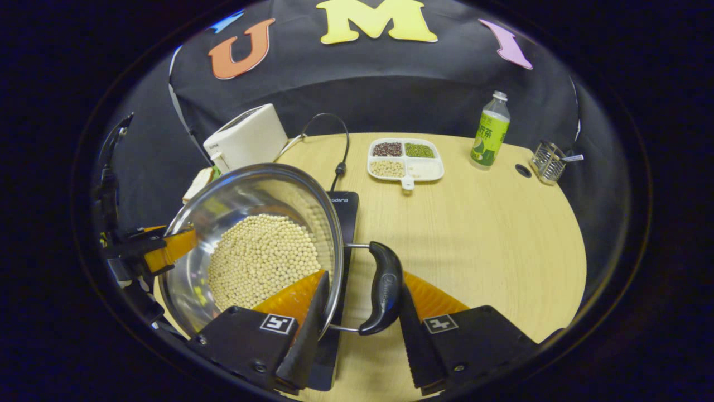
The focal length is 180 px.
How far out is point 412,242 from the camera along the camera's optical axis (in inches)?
10.29

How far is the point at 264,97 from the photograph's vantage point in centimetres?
46.5

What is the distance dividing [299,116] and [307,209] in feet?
1.742

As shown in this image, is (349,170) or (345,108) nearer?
(349,170)

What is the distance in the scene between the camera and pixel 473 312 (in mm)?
61

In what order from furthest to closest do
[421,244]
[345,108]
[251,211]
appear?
[345,108]
[421,244]
[251,211]

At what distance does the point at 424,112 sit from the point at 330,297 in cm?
62.0

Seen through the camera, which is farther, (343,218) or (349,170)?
(349,170)

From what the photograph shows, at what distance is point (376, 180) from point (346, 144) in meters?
0.176

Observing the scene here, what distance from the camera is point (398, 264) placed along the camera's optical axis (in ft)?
0.370

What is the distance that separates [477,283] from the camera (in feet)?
0.640

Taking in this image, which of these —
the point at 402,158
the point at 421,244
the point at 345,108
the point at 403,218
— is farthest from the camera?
the point at 345,108

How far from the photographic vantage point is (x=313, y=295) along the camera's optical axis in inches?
3.88

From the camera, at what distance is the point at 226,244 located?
203 mm

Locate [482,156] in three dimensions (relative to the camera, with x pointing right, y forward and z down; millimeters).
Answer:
(276, 316, -125)

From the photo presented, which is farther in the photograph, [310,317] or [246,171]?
[246,171]

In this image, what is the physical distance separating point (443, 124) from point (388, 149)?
304mm

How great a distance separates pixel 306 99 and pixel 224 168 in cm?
37.9

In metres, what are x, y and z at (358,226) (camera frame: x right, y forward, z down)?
(0.000, 0.291, 0.040)

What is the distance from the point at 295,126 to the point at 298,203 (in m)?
0.524

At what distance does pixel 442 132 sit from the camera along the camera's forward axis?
0.542m

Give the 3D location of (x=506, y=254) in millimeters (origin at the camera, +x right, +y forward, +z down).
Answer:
(245, 211, 92)

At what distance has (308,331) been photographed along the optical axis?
6.3 cm
